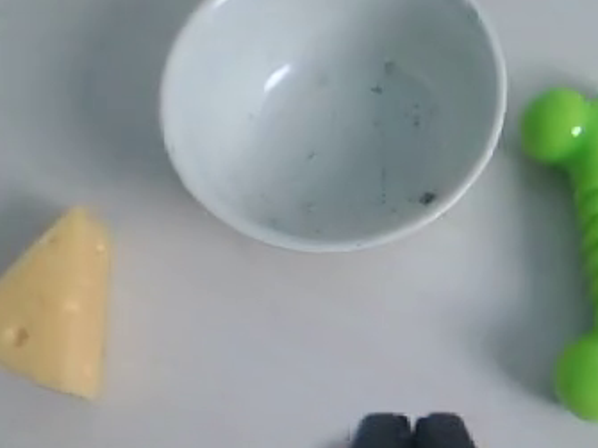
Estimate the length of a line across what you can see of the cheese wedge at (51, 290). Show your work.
Actual size: about 6.4 cm
Edge pixels: (19, 372), (84, 209)
Size in the image = sqrt((84 - 19)^2 + (372 - 209)^2) = 175 px
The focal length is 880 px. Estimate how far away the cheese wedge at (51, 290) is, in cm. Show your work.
Depth = focal length * actual size / size in the image = 880 * 6.4 / 175 = 32.2 cm
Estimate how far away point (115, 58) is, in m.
0.395
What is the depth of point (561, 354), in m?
0.320
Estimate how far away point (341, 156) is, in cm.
36.1
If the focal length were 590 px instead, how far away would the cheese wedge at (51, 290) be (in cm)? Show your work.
Depth = focal length * actual size / size in the image = 590 * 6.4 / 175 = 21.6 cm
